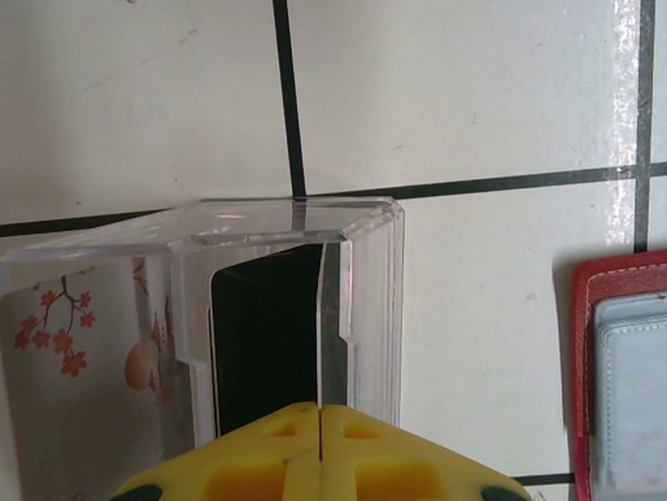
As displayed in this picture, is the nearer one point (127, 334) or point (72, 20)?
point (127, 334)

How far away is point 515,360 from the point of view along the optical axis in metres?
0.164

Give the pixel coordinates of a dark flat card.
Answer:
(261, 332)

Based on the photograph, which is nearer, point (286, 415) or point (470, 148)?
point (286, 415)

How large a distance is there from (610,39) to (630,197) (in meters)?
0.045

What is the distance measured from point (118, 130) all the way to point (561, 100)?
128 mm

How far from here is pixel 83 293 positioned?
0.106m

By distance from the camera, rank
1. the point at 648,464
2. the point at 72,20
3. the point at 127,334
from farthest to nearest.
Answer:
the point at 648,464, the point at 72,20, the point at 127,334

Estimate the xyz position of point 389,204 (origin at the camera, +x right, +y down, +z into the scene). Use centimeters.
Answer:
(1.6, -1.4, 15.2)

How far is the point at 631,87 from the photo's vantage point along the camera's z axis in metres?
0.147

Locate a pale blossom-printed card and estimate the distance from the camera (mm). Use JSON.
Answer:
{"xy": [66, 358], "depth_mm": 103}

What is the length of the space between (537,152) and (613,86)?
0.088ft

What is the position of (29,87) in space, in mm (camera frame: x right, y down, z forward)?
(-89, -48, 145)

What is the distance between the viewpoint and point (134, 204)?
15.2 cm

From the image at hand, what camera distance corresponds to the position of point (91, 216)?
0.153 meters

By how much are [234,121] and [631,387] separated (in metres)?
0.142

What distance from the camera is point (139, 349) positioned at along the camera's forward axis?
124 millimetres

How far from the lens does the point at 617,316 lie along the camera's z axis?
0.507 ft

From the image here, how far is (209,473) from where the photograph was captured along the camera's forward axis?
0.068m
